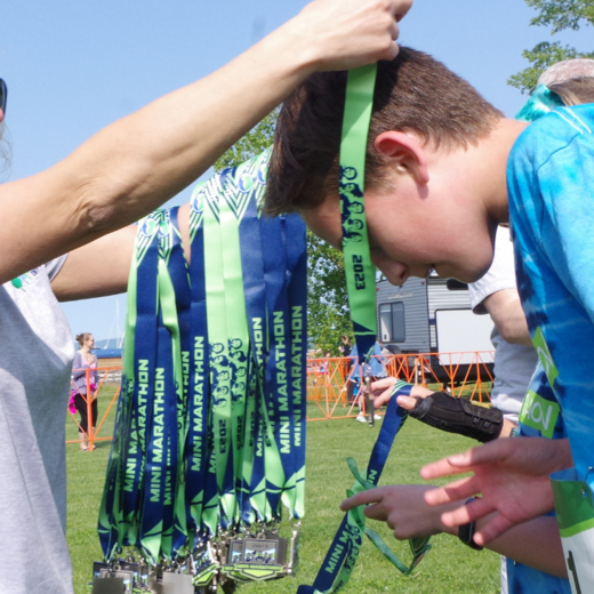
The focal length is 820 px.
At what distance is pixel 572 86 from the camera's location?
78.5 inches

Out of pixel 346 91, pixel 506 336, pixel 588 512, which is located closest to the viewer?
pixel 588 512

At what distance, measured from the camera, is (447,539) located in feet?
24.4

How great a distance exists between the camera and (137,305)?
2.07 m

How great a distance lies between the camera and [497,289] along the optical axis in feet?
9.34

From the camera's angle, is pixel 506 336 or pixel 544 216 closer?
pixel 544 216

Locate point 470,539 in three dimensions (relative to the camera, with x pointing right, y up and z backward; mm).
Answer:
(379, -531, -1774)

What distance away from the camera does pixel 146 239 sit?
210cm

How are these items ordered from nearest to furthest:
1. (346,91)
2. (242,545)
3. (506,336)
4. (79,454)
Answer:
(346,91)
(242,545)
(506,336)
(79,454)

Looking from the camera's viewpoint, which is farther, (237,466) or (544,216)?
(237,466)

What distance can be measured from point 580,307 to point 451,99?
0.48m

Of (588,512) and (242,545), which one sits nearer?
(588,512)

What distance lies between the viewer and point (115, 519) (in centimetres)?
210

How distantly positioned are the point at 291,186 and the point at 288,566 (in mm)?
956

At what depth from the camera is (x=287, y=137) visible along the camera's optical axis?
5.34 ft

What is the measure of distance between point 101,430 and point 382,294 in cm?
1501

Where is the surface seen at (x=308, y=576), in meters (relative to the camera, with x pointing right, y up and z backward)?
(0.09, -2.17, -6.29)

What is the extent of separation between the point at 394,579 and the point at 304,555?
37.4 inches

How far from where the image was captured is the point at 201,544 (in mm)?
2082

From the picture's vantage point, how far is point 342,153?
148cm

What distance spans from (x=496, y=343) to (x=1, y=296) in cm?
239

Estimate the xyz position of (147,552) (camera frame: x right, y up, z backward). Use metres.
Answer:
(-0.38, -0.65, -2.07)

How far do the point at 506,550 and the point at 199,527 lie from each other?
805 mm
